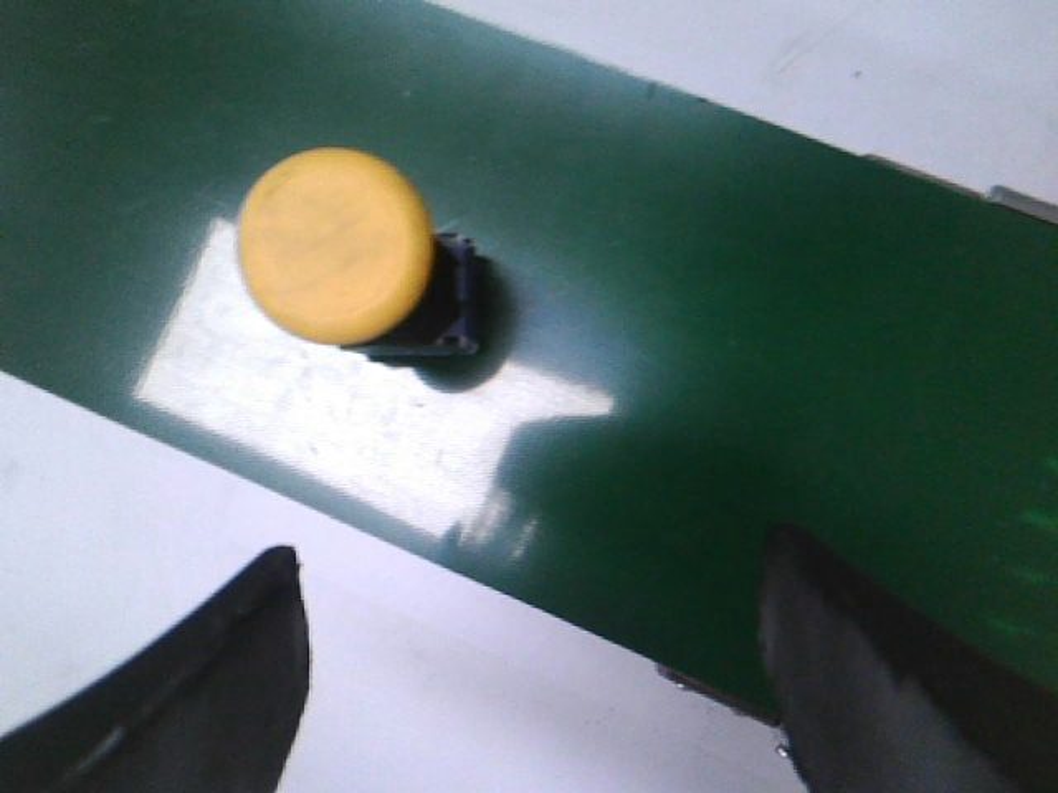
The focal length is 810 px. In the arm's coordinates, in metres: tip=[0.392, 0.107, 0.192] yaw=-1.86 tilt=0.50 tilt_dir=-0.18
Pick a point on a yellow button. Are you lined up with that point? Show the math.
Yellow button: pixel (336, 232)
Going straight down, the gripper lands at: (565, 548)
Gap right in the picture ≈ -0.033 m
Gap up in the picture ≈ 0.059 m
Picture right, in the arm's axes = (cos(yaw), sin(yaw)) = (cos(-1.86), sin(-1.86)) = (-0.285, -0.958)
Picture up, in the arm's axes = (-sin(yaw), cos(yaw)) = (0.958, -0.285)
Move = gap right · picture right + gap up · picture up = -0.033 · (-0.285, -0.958) + 0.059 · (0.958, -0.285) = (0.066, 0.015) m
Target = tip + move = (0.392, 0.107) + (0.066, 0.015) = (0.458, 0.122) m
Length of the move = √(0.066² + 0.015²) = 0.068 m
Lined up (within 0.02 m)? 0.068 ≥ 0.02, so no
